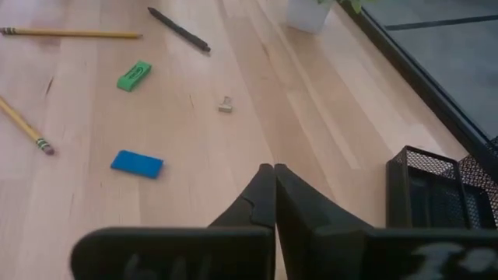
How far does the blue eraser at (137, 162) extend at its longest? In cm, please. 5.0 centimeters.
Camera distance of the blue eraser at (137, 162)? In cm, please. 25.3 centimeters.
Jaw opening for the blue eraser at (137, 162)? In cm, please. 2.1 centimeters.
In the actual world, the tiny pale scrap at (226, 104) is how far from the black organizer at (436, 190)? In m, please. 0.244 meters.
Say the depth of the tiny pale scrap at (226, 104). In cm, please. 31.3 centimeters.
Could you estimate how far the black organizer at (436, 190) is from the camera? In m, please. 0.251 meters.
